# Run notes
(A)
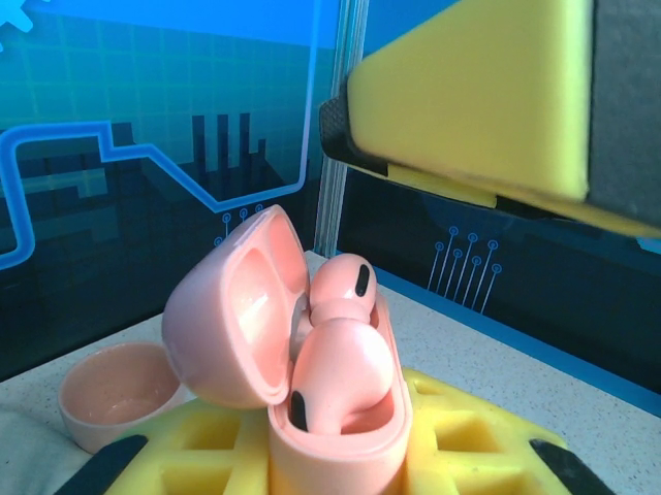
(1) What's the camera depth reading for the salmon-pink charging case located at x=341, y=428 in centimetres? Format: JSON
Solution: {"answer_cm": 5.6}
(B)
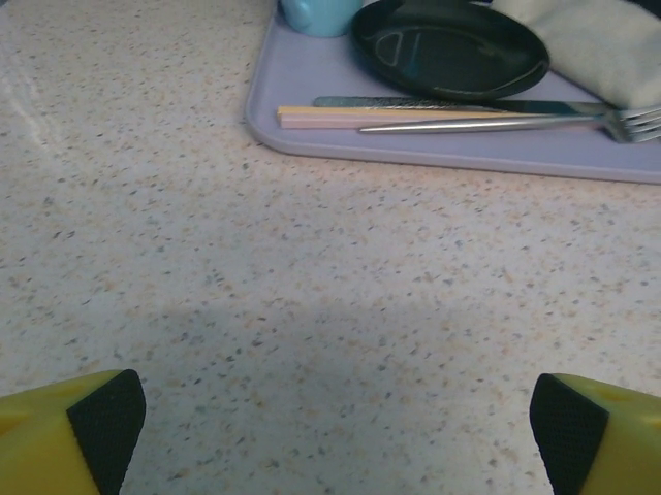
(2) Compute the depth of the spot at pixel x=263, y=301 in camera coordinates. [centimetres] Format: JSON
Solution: {"answer_cm": 18.1}
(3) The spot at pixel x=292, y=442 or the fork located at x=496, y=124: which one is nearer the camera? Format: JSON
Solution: {"answer": "spot at pixel x=292, y=442"}
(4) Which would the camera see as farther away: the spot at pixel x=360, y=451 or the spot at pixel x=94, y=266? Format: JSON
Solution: {"answer": "spot at pixel x=94, y=266"}
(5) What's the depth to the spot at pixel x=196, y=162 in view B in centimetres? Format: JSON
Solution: {"answer_cm": 23.3}
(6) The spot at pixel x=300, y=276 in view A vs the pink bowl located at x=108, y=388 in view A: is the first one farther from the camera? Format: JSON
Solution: {"answer": false}
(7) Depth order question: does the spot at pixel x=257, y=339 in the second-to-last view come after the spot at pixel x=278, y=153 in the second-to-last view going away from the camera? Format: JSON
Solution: {"answer": false}
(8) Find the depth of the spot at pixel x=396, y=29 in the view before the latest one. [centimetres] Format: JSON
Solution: {"answer_cm": 69.3}
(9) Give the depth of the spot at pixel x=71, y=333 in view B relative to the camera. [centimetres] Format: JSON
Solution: {"answer_cm": 16.6}
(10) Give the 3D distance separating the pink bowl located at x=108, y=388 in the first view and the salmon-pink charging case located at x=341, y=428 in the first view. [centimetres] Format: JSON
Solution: {"answer_cm": 47.6}
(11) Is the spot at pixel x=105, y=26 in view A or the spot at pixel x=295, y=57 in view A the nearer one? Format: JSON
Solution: {"answer": "spot at pixel x=105, y=26 in view A"}
